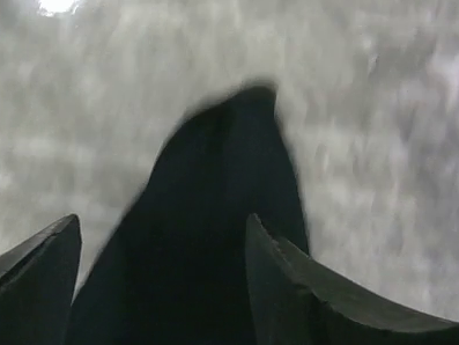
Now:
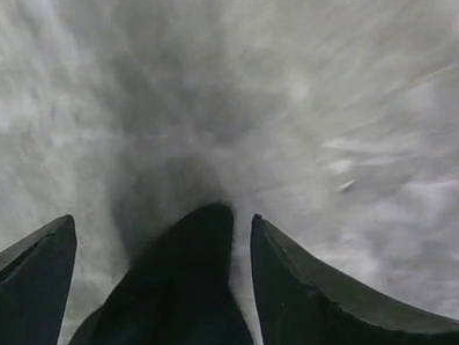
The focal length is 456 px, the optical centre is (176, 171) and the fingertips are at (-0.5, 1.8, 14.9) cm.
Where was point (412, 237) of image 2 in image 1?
[438, 120]
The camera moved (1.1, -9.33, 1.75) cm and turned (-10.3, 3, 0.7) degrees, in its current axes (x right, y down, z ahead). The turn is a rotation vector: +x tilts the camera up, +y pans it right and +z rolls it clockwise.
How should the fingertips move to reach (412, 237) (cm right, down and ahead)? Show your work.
Same point in image 1: (438, 120)
Lens distortion: small
Corrected for the turn = (438, 120) rotated by (10.3, -3, -0.7) degrees = (415, 34)
Parallax in y = 34 − 237 = -203 px
Pixels from centre = 34 − 171 = -137 px
Depth = (focal length × move down − pixels from centre × move ahead) / parallax = (456 × (-9.33) − (-137) × 1.75) / (-203) = (-4254.48 − (-239.75)) / (-203) = -4014.73 / (-203) = 19.8 cm
Right of the camera = (x − centre x) × depth / focal length = (412 − 176) × 19.8 / 456 = 10.2 cm
Down from the camera = (y − centre y) × depth / focal length = (237 − 171) × 19.8 / 456 = 2.9 cm
Offset = (right, down, depth) − fingertips = (10.2, 2.9, 19.8) − (-0.5, 1.8, 14.9) = (10.7, 1.1, 4.9) cm
Between the fingers? no
